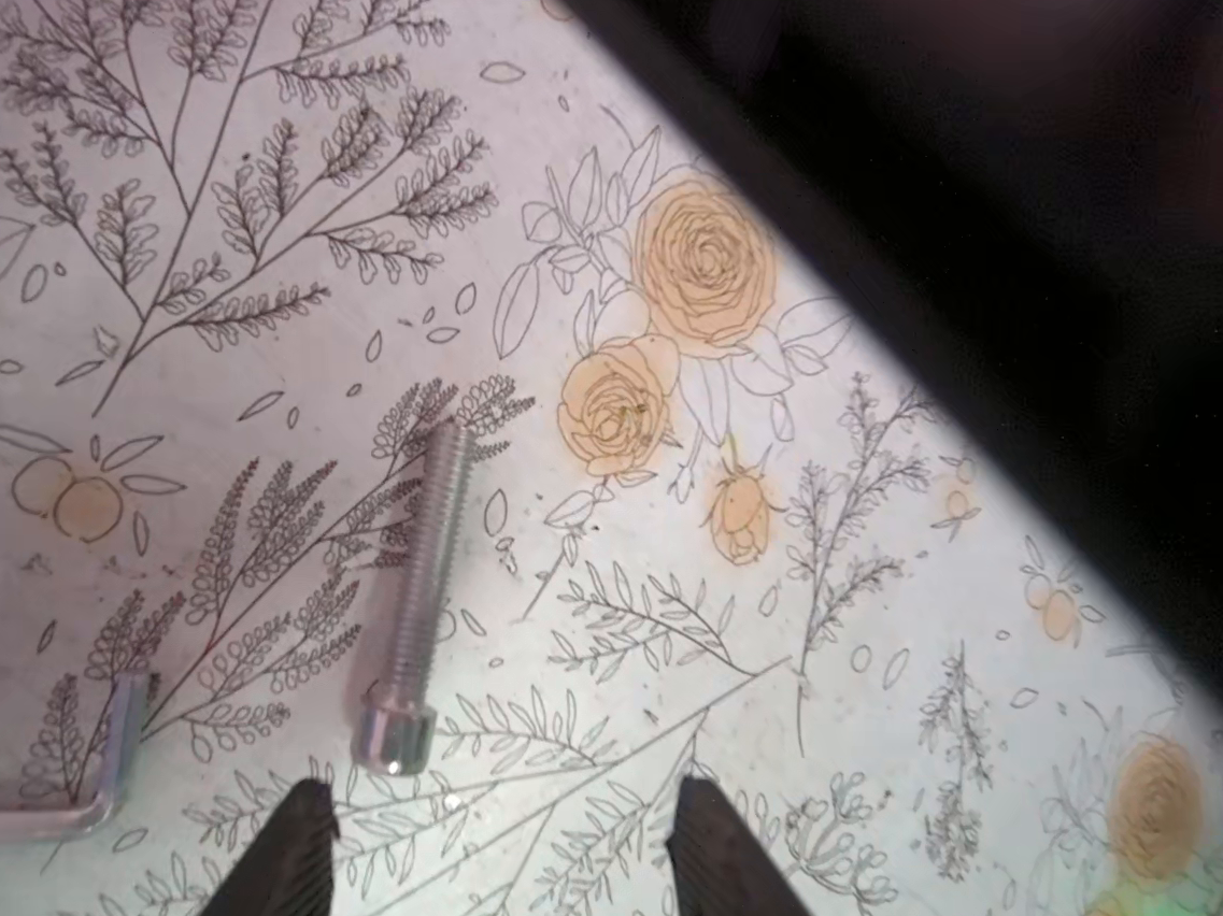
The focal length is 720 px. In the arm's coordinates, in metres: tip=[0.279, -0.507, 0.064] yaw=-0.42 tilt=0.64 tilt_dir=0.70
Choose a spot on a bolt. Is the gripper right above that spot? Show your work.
Bolt: pixel (392, 744)
Where the gripper would land: (434, 724)
Error right in the picture: about -0.008 m
Error up in the picture: about -0.002 m
Picture right, in the arm's axes = (cos(yaw), sin(yaw)) = (cos(-0.42), sin(-0.42)) = (0.913, -0.408)
Picture up, in the arm's axes = (-sin(yaw), cos(yaw)) = (0.408, 0.913)
Move = error right * picture right + error up * picture up = -0.008 * (0.913, -0.408) + (-0.002) * (0.408, 0.913) = (-0.008, 0.001) m
New position = tip + move = (0.279, -0.507) + (-0.008, 0.001) = (0.271, -0.506) m
Distance to move = sqrt((-0.008)^2 + 0.001^2) = 0.008 m
Lined up (within 0.02 m)? 0.008 < 0.02, so yes
